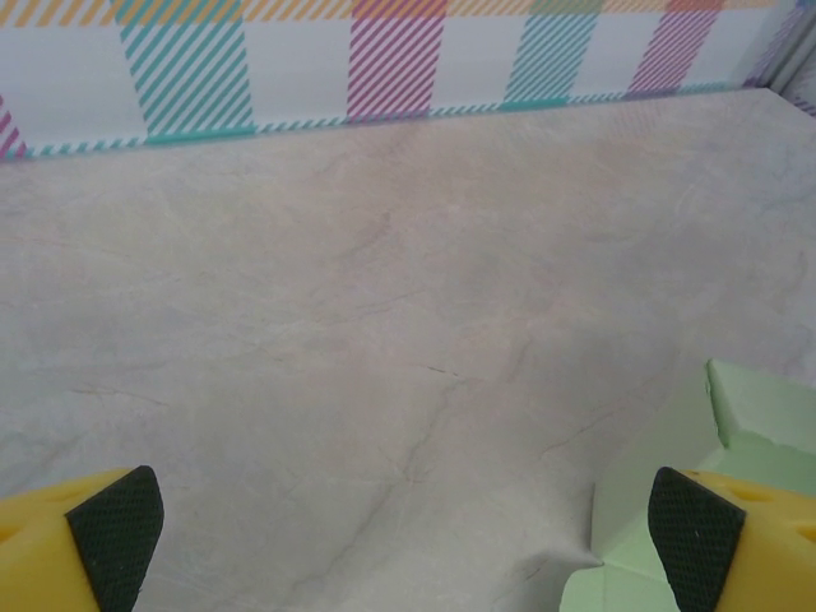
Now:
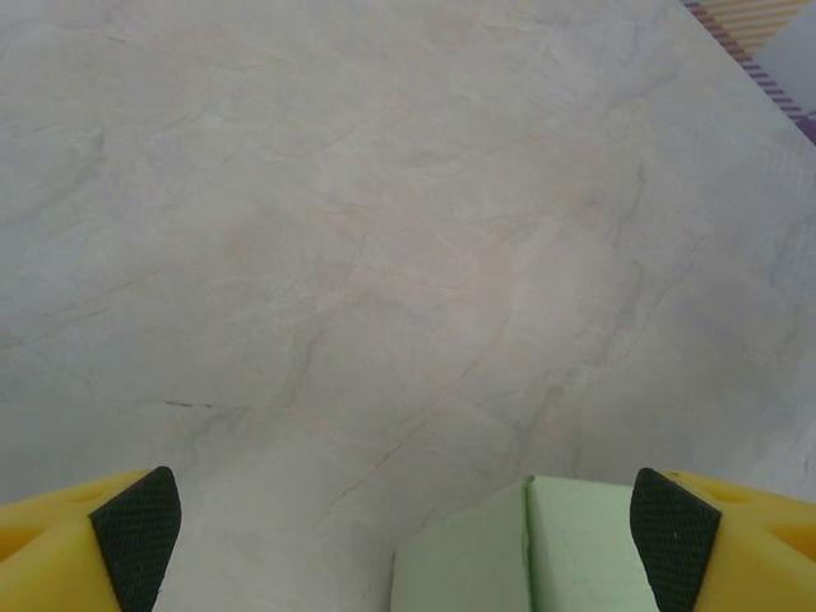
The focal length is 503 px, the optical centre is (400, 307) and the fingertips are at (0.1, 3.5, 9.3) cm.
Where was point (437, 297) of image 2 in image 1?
[619, 329]
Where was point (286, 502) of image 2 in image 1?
[509, 444]
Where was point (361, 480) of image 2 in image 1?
[563, 441]
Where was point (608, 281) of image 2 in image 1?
[776, 336]
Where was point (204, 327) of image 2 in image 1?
[451, 326]
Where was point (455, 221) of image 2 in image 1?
[629, 280]
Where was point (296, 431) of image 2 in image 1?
[515, 400]
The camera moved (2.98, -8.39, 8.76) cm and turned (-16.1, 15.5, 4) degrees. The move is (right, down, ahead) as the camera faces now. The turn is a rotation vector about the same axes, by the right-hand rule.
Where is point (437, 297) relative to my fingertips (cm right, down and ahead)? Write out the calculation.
Same point in image 1: (619, 329)
Lens distortion: small
Without the rotation = (619, 329) rotated by (16.1, -15.5, -4) degrees = (470, 178)
Shift in y = 178 − 297 = -119 px
Pixels from centre = 178 − 307 = -129 px
Depth = (focal length × move down − pixels from centre × move ahead) / shift = (503 × (-8.39) − (-129) × 8.76) / (-119) = (-4220.17 − (-1130.04)) / (-119) = -3090.13 / (-119) = 26.0 cm
Right of the camera = (x − centre x) × depth / focal length = (437 − 400) × 26.0 / 503 = 1.9 cm
Down from the camera = (y − centre y) × depth / focal length = (297 − 307) × 26.0 / 503 = -0.5 cm
Offset = (right, down, depth) − fingertips = (1.9, -0.5, 26.0) − (0.1, 3.5, 9.3) = (1.8, -4.0, 16.7) cm
Is that point where the fingertips would close? no
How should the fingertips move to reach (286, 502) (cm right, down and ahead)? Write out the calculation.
Same point in image 1: (509, 444)
Lens distortion: small
Without the rotation = (509, 444) rotated by (16.1, -15.5, -4) degrees = (373, 295)
Shift in y = 295 − 502 = -207 px
Pixels from centre = 295 − 307 = -12 px
Depth = (focal length × move down − pixels from centre × move ahead) / shift = (503 × (-8.39) − (-12) × 8.76) / (-207) = (-4220.17 − (-105.12)) / (-207) = -4115.05 / (-207) = 19.9 cm
Right of the camera = (x − centre x) × depth / focal length = (286 − 400) × 19.9 / 503 = -4.5 cm
Down from the camera = (y − centre y) × depth / focal length = (502 − 307) × 19.9 / 503 = 7.7 cm
Offset = (right, down, depth) − fingertips = (-4.5, 7.7, 19.9) − (0.1, 3.5, 9.3) = (-4.6, 4.2, 10.6) cm
Is that point where the fingertips would close? no
